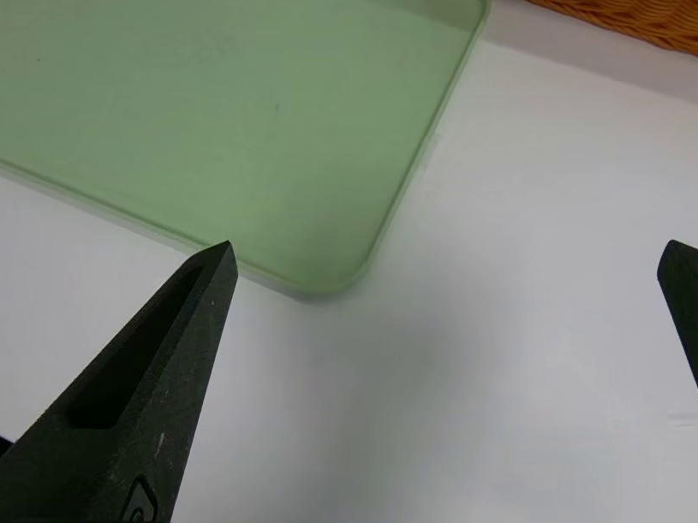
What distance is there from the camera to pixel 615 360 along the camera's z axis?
30.8cm

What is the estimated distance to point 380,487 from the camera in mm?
297

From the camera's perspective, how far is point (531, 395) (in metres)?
0.305

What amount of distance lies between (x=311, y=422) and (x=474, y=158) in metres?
0.196

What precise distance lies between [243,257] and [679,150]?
0.293 metres

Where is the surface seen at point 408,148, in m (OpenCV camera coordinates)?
(0.040, -0.075, 0.370)

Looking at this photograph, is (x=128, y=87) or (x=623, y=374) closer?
(x=623, y=374)

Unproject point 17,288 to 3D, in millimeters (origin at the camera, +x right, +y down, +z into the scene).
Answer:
(-206, 18, 364)

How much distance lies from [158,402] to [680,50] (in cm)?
42.6

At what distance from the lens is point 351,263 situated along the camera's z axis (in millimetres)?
346

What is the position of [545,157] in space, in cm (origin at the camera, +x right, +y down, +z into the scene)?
(13.0, -6.8, 35.9)

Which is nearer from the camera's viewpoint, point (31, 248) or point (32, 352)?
point (32, 352)

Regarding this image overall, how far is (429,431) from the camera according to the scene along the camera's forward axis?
30.5 cm

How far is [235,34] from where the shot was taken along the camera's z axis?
41.8cm

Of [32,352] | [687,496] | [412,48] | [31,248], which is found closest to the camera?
[687,496]

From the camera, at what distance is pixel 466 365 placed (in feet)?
1.036

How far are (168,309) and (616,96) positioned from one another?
1.207 feet

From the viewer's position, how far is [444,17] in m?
0.406

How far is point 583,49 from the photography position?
38.7cm

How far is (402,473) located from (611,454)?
0.115m

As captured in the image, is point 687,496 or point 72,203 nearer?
point 687,496

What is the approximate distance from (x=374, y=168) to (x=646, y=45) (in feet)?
0.709

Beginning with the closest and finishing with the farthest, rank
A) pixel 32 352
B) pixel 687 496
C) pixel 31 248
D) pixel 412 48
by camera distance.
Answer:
pixel 687 496, pixel 32 352, pixel 31 248, pixel 412 48
